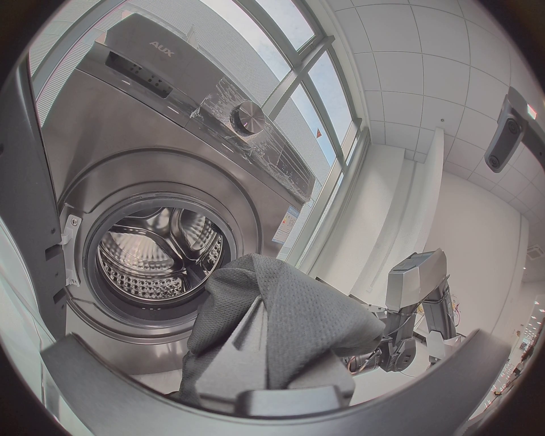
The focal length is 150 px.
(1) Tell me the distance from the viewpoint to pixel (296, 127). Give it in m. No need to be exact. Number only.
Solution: 1.4
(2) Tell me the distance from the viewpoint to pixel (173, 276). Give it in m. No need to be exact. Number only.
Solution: 0.5
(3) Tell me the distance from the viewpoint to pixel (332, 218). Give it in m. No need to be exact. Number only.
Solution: 2.2
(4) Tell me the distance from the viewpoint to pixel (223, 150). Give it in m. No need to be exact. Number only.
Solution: 0.2
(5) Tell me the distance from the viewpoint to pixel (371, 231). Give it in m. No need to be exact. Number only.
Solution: 2.1
